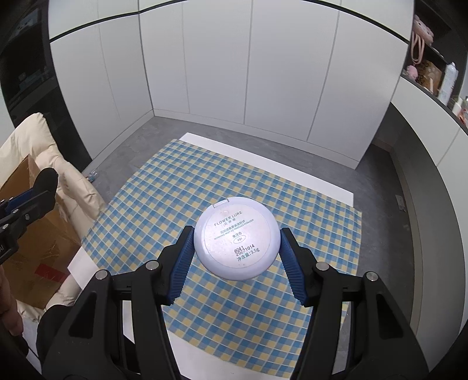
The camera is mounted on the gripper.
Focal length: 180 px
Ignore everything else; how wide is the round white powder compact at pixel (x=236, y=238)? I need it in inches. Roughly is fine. 2
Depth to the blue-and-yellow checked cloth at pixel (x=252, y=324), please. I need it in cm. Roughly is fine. 24
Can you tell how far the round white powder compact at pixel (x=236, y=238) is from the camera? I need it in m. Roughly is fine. 0.11
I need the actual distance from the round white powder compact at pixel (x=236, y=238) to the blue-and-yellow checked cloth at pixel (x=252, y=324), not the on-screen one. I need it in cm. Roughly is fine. 24
